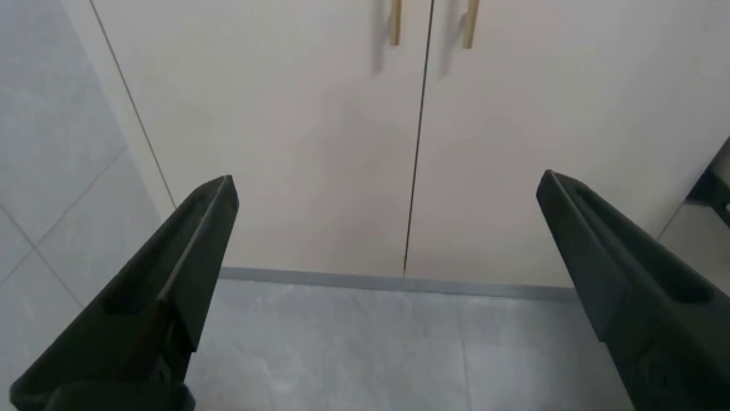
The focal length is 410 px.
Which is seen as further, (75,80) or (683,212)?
(683,212)

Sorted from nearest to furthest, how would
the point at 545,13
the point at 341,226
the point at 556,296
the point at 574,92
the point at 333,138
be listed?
the point at 545,13 < the point at 574,92 < the point at 333,138 < the point at 341,226 < the point at 556,296

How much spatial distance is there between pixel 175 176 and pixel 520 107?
20.57 inches

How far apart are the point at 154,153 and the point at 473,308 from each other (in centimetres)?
66.2

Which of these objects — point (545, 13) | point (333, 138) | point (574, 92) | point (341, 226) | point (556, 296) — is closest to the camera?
point (545, 13)

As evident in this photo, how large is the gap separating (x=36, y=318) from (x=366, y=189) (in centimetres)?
45.1

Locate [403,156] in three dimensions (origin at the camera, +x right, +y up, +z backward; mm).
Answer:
(54, 71, -589)

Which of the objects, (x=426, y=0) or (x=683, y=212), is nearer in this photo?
(x=426, y=0)

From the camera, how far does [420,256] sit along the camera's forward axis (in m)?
0.731

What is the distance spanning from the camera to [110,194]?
0.580 metres

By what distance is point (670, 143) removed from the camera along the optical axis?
0.537 m

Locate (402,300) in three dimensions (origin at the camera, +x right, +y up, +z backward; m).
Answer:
(0.077, -0.200, -0.864)

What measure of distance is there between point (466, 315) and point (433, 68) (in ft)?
1.745

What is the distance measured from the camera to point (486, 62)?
0.487 metres

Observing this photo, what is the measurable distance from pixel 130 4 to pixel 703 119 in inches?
28.02

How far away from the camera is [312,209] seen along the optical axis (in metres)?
0.674

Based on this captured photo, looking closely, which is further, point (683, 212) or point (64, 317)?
point (683, 212)

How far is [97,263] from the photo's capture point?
563mm

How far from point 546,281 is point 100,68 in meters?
0.782

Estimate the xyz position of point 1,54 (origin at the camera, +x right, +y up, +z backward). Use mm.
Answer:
(-377, 157, -411)

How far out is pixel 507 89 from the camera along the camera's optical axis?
50.7cm

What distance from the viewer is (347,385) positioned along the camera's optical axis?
73.5 cm

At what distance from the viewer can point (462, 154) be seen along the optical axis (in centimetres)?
57.9
